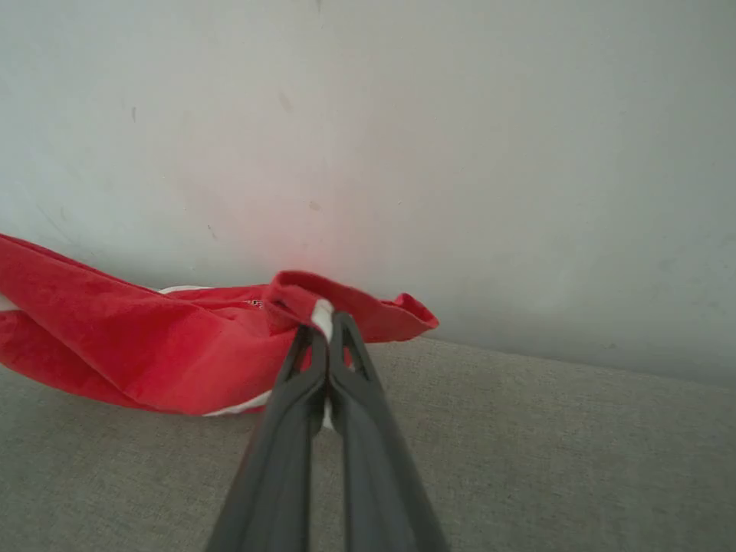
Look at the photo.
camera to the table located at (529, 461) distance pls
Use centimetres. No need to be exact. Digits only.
22
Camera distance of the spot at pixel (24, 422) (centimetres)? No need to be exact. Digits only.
23
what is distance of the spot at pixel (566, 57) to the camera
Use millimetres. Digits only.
201
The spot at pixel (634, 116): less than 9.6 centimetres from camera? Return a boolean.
false
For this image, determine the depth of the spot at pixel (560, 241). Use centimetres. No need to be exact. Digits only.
29
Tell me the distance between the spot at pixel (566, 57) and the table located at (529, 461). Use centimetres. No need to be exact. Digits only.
22
